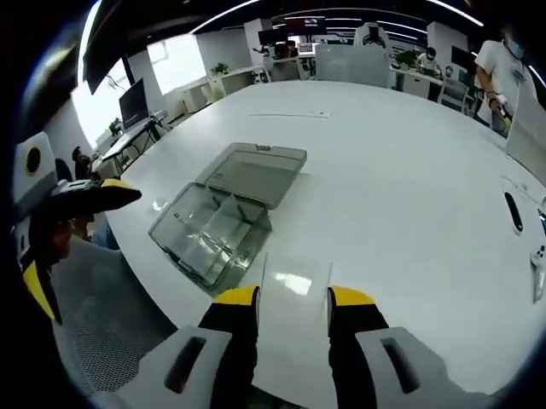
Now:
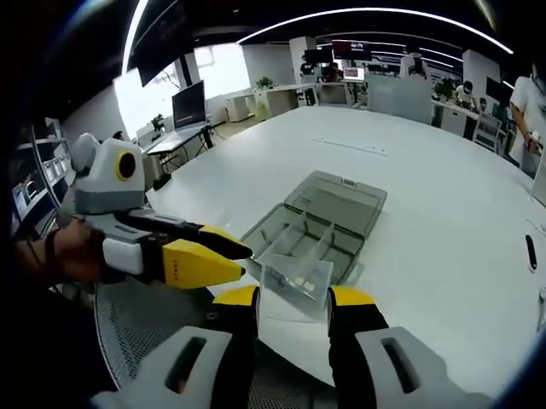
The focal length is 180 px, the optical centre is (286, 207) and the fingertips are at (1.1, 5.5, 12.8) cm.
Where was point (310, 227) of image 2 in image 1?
[220, 201]
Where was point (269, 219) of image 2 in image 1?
[180, 201]
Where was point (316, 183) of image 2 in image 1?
[236, 156]
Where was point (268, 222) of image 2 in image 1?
[179, 204]
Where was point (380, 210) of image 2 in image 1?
[298, 171]
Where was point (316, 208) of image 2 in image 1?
[228, 181]
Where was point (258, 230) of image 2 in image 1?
[171, 213]
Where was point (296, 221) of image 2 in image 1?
[206, 199]
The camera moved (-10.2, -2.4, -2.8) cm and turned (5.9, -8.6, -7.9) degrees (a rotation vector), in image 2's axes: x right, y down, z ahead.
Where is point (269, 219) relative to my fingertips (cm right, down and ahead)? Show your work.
Same point in image 1: (180, 201)
Lens distortion: too large to triangulate
Estimated depth ≈ 31.1 cm
Right of the camera ≈ -3.1 cm
Down from the camera ≈ 2.0 cm
From the fingertips = (right, down, depth) - fingertips = (-3.1, 2.0, 31.1) - (1.1, 5.5, 12.8) = (-4.2, -3.5, 18.3) cm
Between the fingers? no
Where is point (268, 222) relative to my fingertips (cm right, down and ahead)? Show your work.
Same point in image 1: (179, 204)
Lens distortion: too large to triangulate
Estimated depth ≈ 31.2 cm
Right of the camera = (x - centre x) · depth / focal length = (268 - 286) · 31.2 / 180 = -3.1 cm
Down from the camera = (y - centre y) · depth / focal length = (222 - 207) · 31.2 / 180 = 2.6 cm
From the fingertips = (right, down, depth) - fingertips = (-3.1, 2.6, 31.2) - (1.1, 5.5, 12.8) = (-4.2, -2.9, 18.4) cm
Between the fingers? no
